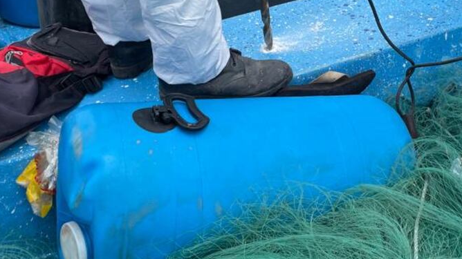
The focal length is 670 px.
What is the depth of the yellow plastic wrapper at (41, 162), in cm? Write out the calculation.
Endpoints: (52, 117), (42, 217)
Actual span ~ 27.9 cm
Span in pixels = sqrt((52 - 42)**2 + (217 - 117)**2) = 100 px
Distance = focal length * actual span / span in pixels = 670 * 27.9 / 100 = 186.9 cm
